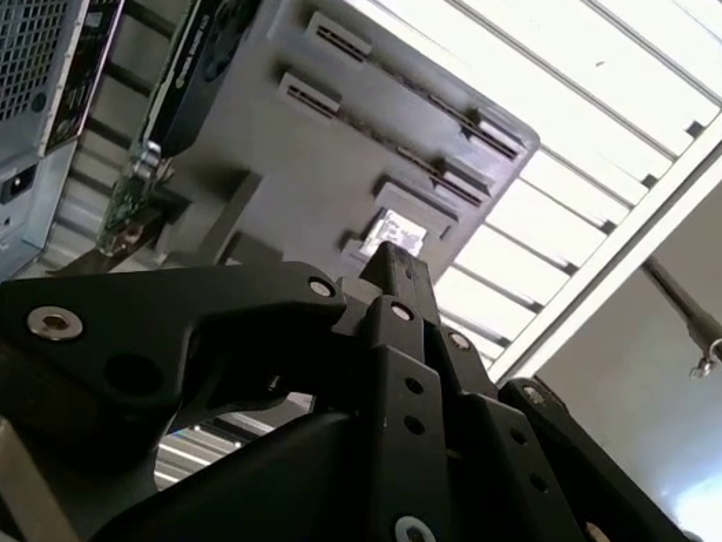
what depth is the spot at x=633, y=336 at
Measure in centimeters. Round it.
The depth is 142 cm.

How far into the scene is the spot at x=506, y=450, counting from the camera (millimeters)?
82 mm.

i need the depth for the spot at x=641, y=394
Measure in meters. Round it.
Close to 1.52 m.

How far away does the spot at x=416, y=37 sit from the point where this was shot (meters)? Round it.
About 0.32 m from the camera.

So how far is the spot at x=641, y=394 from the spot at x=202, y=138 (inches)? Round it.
The distance is about 61 in.

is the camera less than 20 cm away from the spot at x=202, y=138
no

